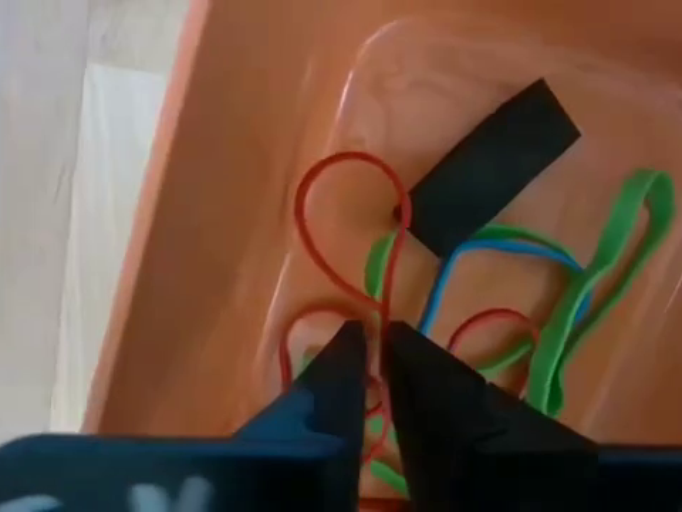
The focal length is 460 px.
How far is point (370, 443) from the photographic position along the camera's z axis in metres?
0.15

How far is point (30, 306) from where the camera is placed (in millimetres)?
150

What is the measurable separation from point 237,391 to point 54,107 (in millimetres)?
108

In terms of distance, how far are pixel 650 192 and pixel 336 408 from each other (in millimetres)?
122

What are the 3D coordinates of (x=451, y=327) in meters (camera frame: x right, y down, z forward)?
(0.034, 0.022, 0.144)

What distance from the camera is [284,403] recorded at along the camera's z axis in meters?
0.07

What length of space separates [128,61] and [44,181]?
47 millimetres

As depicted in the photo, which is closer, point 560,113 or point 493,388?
point 493,388

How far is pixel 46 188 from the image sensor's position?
0.475 feet

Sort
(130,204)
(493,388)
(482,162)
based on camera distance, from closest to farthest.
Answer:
(493,388), (482,162), (130,204)

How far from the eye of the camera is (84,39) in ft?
0.45

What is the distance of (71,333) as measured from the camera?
15.1 cm

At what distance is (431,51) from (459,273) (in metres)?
0.07

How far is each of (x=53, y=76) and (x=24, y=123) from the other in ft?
0.06

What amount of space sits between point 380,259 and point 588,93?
0.07 m

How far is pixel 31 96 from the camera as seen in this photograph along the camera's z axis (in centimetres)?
14.1

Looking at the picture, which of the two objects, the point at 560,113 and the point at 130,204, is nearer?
the point at 560,113

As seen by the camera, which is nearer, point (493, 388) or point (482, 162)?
point (493, 388)

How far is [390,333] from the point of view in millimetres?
99

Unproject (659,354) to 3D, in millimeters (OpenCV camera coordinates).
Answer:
(93, 29, 138)

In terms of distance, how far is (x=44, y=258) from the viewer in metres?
0.15

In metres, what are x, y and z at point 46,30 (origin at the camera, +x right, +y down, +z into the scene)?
(-0.092, -0.070, 0.138)

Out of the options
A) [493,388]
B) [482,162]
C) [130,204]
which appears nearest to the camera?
[493,388]
